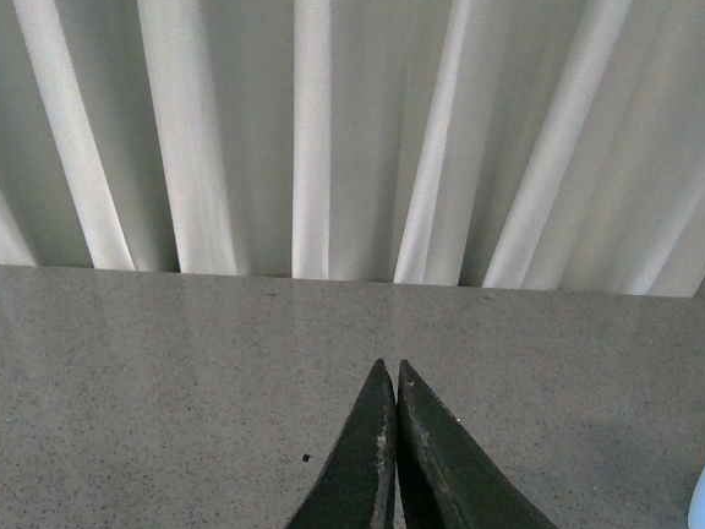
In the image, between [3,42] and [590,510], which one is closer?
[590,510]

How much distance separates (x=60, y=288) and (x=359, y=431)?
64.3cm

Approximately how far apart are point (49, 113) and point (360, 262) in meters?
0.396

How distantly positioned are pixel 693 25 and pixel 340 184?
0.382m

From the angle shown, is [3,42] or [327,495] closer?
[327,495]

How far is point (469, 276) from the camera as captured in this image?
26.21 inches

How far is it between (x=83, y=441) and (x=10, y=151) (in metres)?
0.383

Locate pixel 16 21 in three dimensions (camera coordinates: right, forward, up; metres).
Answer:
(-0.346, 0.495, 0.251)

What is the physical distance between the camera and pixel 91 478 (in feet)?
1.232

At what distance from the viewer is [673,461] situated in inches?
16.64

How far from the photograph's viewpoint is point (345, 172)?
56.2 cm

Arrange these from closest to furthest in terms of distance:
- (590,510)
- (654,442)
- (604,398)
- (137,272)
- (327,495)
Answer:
(327,495), (590,510), (654,442), (604,398), (137,272)

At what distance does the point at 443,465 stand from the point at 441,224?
540 millimetres

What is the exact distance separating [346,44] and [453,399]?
1.193 ft

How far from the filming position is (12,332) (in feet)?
1.724

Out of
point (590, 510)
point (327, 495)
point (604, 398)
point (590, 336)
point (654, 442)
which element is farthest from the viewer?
point (590, 336)

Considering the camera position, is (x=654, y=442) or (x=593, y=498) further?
(x=654, y=442)

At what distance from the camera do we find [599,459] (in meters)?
0.420

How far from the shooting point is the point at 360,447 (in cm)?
7.2

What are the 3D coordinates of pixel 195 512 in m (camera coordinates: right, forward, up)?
(-0.118, 0.357, -0.186)

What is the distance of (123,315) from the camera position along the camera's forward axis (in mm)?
560

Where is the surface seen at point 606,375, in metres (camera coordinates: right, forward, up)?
(0.266, 0.513, -0.116)

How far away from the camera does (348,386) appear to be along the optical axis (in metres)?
0.480
